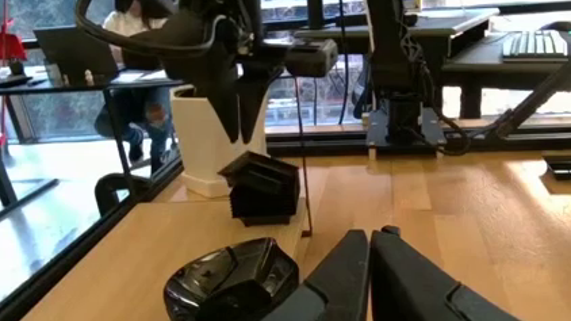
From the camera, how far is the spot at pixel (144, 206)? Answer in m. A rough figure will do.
0.62 meters.
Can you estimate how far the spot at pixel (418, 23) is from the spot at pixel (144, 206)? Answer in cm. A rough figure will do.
86 centimeters.
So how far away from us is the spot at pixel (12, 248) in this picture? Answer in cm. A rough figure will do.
228 centimeters.
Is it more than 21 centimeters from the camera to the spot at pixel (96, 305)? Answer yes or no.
Yes.
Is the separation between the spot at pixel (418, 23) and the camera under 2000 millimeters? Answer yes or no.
Yes.
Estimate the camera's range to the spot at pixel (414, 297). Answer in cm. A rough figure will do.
7 centimeters.
